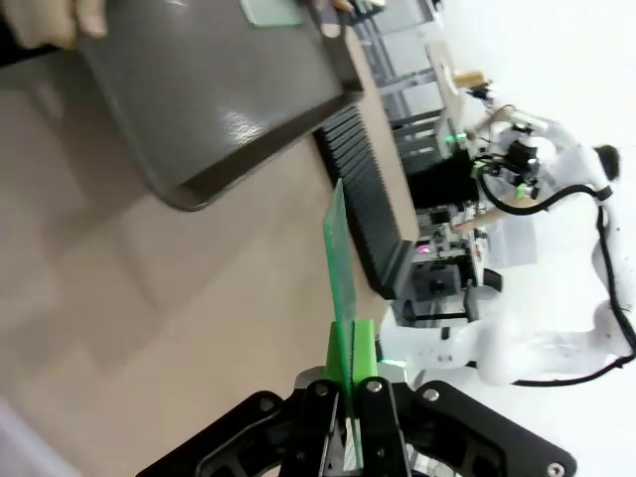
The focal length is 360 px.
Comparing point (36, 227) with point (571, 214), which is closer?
point (36, 227)

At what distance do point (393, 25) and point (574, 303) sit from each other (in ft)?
11.613

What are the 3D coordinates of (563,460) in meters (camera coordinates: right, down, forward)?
(0.061, 0.054, 0.063)

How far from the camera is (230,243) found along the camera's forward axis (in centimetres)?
38.9

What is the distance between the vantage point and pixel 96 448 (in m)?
0.222

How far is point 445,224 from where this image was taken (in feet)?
8.560

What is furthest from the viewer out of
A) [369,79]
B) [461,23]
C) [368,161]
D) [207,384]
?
[461,23]

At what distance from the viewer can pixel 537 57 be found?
9.568 feet

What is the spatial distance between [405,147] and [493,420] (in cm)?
265.5

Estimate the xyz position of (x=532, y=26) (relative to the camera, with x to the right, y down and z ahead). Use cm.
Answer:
(221.1, -224.2, 275.6)

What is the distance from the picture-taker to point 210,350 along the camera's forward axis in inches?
13.63

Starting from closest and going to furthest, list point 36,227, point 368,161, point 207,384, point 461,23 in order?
point 36,227
point 207,384
point 368,161
point 461,23

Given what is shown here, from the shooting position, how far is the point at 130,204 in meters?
0.288

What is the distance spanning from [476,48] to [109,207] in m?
3.993

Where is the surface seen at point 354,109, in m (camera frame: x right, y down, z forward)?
(0.072, -0.262, 0.671)

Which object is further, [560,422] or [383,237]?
[560,422]

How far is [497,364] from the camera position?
2.490ft

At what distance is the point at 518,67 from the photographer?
3.073m

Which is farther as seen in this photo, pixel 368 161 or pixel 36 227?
pixel 368 161

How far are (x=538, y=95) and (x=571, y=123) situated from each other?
1.664 feet

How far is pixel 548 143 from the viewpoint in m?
0.660

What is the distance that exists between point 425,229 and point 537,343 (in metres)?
2.187

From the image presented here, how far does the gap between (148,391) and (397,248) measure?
1.950ft
